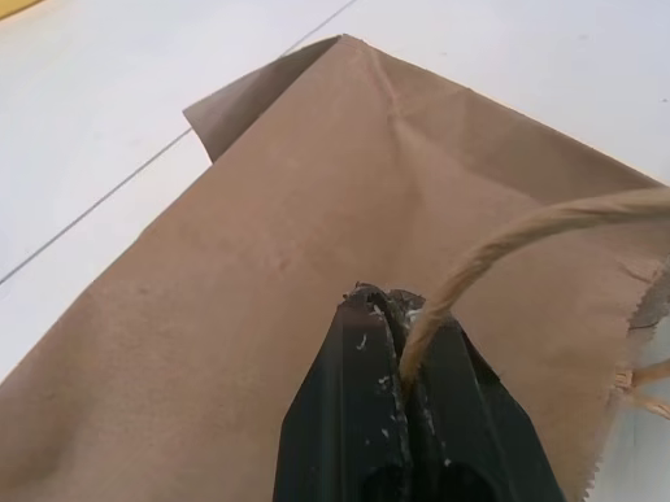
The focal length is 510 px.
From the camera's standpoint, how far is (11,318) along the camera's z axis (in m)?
0.241

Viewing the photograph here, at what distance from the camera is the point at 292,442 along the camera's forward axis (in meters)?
0.064

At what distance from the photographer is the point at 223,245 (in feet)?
0.409

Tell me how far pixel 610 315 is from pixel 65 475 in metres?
0.113

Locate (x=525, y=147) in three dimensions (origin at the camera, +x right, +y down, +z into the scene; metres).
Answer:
(0.048, -0.026, 0.129)

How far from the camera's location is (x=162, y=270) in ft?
0.397

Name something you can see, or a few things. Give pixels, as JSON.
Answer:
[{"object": "cord handle", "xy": [538, 226]}]

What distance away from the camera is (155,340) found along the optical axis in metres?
0.111

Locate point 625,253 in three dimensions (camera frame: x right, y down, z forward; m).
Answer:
(0.063, 0.001, 0.109)

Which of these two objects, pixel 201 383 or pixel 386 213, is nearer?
pixel 201 383

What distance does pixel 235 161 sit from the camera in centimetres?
13.8

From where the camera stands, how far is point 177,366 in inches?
4.25

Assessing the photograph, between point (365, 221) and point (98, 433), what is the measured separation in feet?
0.253

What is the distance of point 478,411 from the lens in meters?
0.062

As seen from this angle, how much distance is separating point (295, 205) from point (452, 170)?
0.042 meters

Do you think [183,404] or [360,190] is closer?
[183,404]
